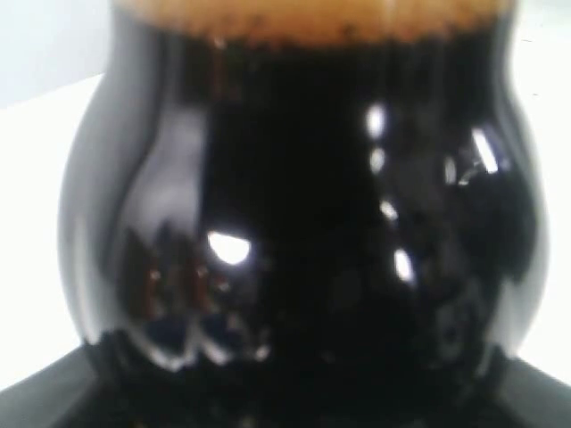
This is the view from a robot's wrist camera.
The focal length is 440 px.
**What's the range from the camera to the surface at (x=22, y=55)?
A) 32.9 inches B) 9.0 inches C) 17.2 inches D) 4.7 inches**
C

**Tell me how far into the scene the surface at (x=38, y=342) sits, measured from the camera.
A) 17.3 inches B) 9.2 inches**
B

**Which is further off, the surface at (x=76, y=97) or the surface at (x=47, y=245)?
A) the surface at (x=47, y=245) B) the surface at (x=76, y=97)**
B

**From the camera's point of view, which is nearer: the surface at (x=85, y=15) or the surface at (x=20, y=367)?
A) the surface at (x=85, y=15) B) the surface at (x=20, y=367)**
B

